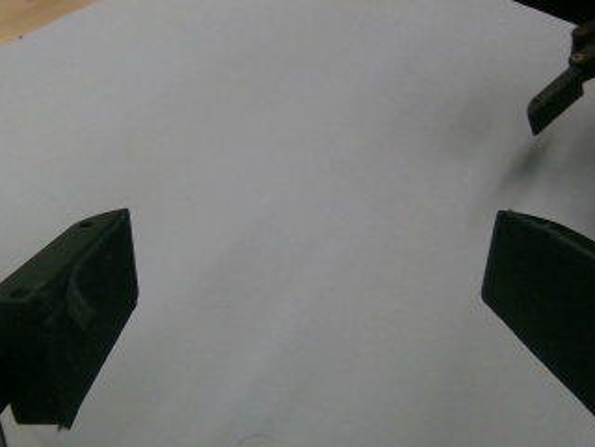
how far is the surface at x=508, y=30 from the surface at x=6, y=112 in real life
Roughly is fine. about 46 cm
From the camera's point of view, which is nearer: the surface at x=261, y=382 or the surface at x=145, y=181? the surface at x=261, y=382
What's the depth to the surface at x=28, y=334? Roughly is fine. about 6 cm
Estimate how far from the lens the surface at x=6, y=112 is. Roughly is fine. about 27 cm
